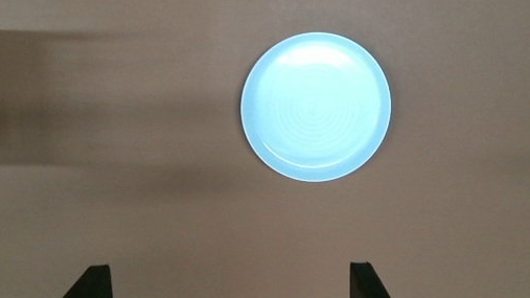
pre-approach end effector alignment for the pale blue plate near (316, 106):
88 mm right and 42 mm up
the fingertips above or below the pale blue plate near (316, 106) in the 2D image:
below
